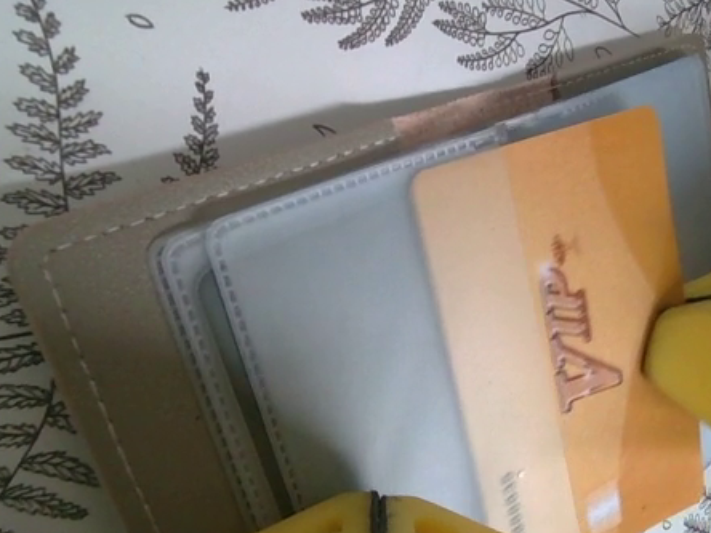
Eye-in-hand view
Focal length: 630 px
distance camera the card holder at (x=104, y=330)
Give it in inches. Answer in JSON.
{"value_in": 3.1}

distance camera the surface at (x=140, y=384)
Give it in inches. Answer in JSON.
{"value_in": 3.2}

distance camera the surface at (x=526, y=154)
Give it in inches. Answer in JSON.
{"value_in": 4.2}

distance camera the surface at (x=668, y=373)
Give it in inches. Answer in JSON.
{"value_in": 4.7}

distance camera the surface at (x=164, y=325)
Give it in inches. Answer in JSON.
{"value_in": 3.2}

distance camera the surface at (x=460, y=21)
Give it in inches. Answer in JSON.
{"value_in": 4.6}

